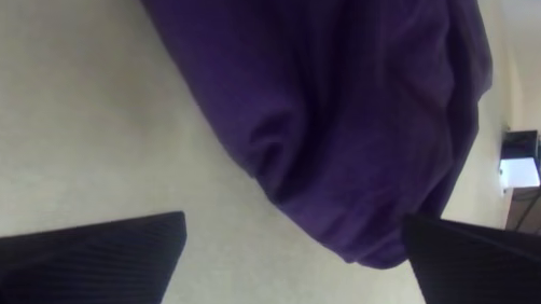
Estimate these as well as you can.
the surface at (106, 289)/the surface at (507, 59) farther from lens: The surface at (507, 59)
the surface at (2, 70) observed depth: 9 centimeters
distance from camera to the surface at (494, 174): 43 centimeters
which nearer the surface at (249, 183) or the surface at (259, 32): The surface at (259, 32)
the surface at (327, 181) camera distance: 14 centimeters
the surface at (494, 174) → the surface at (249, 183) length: 41 centimeters
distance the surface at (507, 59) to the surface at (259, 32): 60 centimeters
